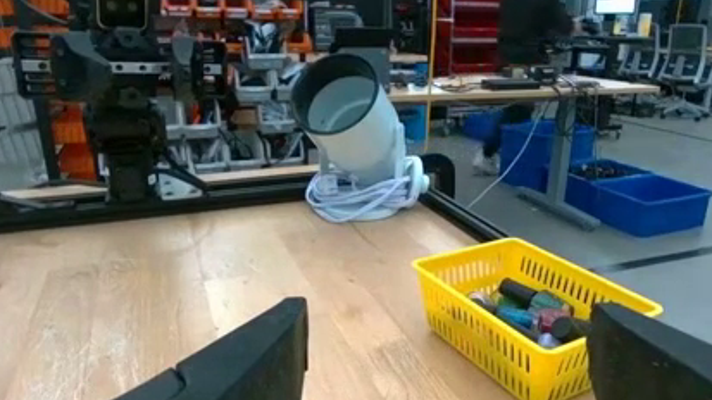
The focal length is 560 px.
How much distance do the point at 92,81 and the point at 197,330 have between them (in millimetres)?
221

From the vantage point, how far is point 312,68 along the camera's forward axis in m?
0.68

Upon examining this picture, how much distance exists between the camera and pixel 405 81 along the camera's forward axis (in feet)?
8.11

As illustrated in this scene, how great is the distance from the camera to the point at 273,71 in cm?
223.6

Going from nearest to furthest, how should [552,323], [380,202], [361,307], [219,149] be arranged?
1. [552,323]
2. [361,307]
3. [380,202]
4. [219,149]

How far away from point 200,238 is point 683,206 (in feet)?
9.18

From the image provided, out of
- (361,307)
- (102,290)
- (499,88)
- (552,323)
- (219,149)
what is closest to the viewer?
(552,323)

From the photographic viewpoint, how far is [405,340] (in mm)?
432

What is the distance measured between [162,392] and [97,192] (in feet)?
2.44

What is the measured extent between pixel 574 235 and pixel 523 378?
2.59 meters

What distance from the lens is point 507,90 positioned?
98.85 inches

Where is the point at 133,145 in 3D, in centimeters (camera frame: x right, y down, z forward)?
(-26.8, -6.5, 69.4)

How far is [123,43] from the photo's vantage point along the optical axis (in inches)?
21.09

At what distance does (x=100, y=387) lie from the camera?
0.38 metres

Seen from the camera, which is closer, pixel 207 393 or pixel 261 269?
pixel 207 393

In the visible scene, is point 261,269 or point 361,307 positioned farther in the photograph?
point 261,269

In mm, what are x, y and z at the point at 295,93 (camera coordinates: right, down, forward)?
(-71, -125, 676)

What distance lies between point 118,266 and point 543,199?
284.9 cm

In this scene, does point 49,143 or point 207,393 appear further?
point 49,143

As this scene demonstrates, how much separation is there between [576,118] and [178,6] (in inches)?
79.78

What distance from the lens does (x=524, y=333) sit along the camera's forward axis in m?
0.38

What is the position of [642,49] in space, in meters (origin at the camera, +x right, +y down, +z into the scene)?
(2.534, -1.333, 4.846)

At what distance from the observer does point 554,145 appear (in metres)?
2.96
